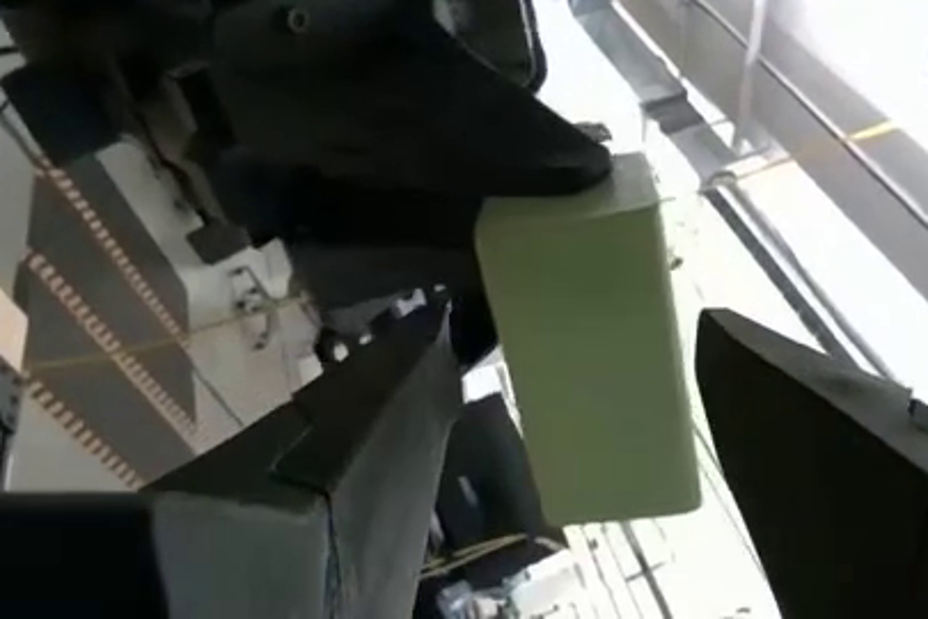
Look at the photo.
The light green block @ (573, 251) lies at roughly 11.7 centimetres from the camera.
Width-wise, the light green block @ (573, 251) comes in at 2.8 centimetres.
